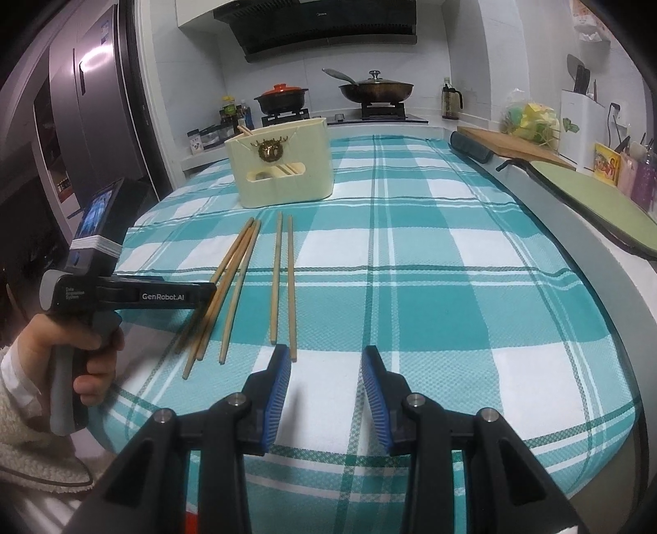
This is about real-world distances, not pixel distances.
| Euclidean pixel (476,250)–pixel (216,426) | 27.8 cm |
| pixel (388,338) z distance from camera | 17.9 cm |
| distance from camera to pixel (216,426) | 6.4 cm |
